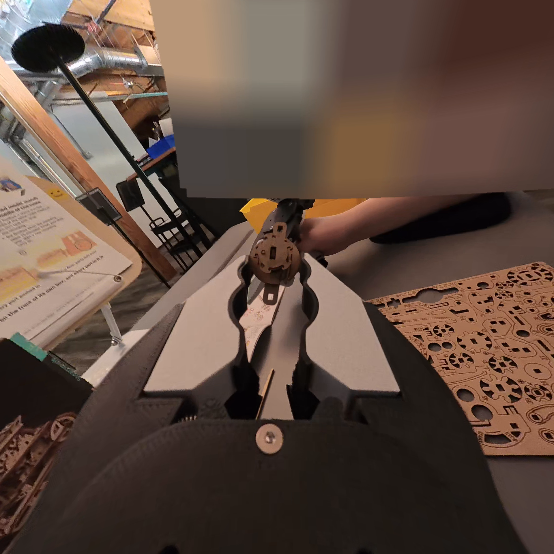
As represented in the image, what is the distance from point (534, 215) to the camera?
294mm

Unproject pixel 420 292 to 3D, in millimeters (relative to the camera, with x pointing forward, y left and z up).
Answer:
(274, -169, -18)

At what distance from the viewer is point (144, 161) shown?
90.76 inches

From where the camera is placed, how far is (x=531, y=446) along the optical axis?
142 millimetres

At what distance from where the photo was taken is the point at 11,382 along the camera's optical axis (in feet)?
0.75

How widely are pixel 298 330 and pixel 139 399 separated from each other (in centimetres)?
26.0

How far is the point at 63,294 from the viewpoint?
339 millimetres

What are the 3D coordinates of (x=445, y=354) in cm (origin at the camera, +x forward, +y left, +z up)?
(20.6, -14.9, -6.8)

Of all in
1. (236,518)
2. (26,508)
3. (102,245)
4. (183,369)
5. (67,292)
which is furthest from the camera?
(102,245)

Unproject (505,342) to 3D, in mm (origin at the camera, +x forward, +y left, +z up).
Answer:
(193, -190, -54)

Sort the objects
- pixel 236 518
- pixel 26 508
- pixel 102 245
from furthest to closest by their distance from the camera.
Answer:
pixel 102 245
pixel 26 508
pixel 236 518

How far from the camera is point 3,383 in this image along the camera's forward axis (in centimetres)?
22.3

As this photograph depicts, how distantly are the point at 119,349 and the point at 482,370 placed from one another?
1.890 feet

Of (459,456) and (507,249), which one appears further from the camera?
(507,249)

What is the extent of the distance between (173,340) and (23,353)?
0.28m

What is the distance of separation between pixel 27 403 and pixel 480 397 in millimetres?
409

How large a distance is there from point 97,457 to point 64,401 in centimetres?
30.5

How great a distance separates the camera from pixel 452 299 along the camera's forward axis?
0.808 feet

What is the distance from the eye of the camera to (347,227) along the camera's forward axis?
1.128ft

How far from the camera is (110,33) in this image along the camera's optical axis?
3.67m

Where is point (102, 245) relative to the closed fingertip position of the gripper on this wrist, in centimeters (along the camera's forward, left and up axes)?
(25.2, 30.4, 4.0)

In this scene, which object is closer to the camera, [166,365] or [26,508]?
[166,365]

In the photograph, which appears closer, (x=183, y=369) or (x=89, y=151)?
(x=183, y=369)

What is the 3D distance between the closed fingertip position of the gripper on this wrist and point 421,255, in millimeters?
266

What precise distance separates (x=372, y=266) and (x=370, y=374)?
0.31 metres

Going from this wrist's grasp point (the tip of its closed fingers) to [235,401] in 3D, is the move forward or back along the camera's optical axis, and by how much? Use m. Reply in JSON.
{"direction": "forward", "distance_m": 0.093}

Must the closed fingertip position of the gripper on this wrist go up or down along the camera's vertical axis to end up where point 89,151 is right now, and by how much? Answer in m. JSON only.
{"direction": "up", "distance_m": 2.238}
